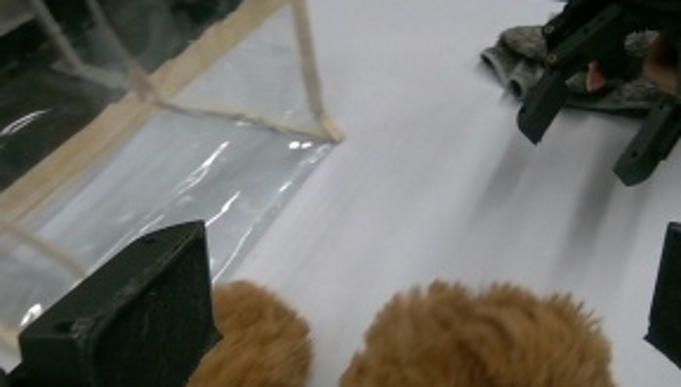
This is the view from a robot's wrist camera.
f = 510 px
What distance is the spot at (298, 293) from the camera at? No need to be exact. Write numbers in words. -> Thirty-three centimetres
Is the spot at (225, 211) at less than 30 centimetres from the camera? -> Nope
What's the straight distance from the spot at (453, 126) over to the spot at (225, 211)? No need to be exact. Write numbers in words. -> Nineteen centimetres
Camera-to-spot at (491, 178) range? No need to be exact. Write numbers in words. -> Thirty-seven centimetres
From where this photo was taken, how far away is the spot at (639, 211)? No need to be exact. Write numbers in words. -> Thirty-three centimetres
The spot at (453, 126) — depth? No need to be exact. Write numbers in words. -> Forty-two centimetres
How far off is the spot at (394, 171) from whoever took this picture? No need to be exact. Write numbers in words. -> Forty centimetres
